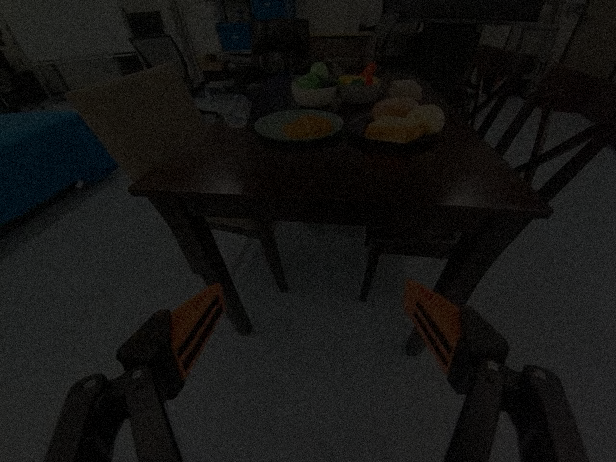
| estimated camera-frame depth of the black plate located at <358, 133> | 24.0 inches. |
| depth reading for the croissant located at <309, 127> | 23.6 inches. |
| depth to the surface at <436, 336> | 5.3 inches. |
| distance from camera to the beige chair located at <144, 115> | 31.0 inches. |
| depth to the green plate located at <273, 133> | 24.9 inches. |
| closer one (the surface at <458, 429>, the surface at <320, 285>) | The surface at <458, 429>. |
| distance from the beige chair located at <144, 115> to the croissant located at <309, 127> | 24.4 inches. |
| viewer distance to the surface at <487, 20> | 97.6 inches. |
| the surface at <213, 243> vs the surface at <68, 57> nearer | The surface at <213, 243>. |
